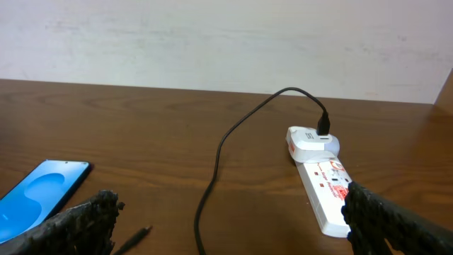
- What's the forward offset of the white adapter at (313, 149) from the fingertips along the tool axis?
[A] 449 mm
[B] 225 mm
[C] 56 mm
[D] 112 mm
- B
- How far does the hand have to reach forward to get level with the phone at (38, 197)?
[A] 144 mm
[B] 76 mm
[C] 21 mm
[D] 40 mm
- A
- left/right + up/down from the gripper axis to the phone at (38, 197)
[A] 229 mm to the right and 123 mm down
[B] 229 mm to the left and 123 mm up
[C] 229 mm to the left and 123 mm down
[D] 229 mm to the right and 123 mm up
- C
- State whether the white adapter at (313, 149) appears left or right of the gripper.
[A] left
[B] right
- B
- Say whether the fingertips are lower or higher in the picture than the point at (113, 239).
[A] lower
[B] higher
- B
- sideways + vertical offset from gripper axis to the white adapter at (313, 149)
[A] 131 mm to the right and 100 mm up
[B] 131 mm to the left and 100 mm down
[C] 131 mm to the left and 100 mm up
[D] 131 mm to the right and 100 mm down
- D
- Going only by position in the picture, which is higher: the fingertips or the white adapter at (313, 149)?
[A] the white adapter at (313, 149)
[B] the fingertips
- A
